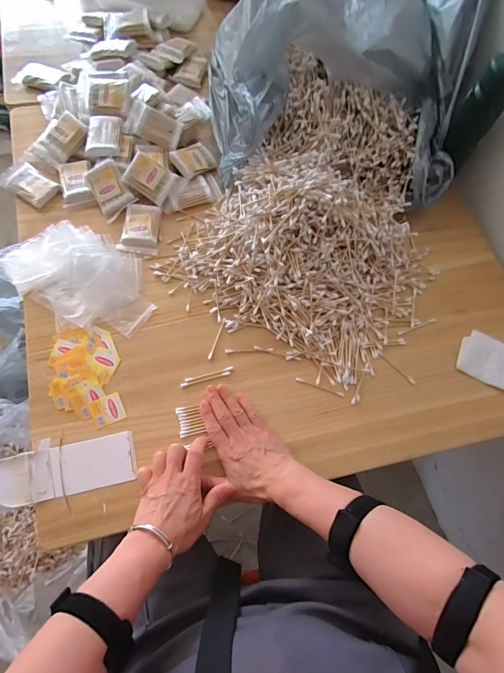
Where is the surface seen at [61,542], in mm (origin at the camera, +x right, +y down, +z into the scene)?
(-225, 243, 399)

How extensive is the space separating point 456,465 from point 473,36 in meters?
0.715

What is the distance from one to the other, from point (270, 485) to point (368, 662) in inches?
6.82

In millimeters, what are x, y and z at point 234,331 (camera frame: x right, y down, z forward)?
(-28, -5, 537)

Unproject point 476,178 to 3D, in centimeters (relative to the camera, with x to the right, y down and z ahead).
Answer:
(35.9, -25.0, 65.3)

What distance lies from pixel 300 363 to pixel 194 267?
0.213 metres

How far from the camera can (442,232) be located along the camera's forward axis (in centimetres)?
64.2

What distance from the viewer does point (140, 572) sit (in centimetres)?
32.3

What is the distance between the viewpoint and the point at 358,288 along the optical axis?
56.3 cm

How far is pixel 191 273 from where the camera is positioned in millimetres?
561

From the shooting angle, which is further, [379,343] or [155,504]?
[379,343]

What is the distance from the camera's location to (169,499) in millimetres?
390

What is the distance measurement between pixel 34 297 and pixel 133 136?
0.312 metres

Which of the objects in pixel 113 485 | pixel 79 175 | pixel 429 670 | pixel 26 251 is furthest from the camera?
pixel 79 175

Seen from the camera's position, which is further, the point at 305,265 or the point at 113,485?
the point at 305,265

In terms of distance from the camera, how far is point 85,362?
1.579 ft

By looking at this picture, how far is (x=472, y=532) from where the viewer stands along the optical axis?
74.3 cm

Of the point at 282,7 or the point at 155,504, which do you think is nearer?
the point at 155,504

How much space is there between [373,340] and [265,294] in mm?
168

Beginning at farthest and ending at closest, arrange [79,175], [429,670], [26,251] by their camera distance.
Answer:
[79,175] → [26,251] → [429,670]

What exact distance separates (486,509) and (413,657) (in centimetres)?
47.0

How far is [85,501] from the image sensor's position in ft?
1.380

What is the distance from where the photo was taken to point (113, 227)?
58.4 centimetres
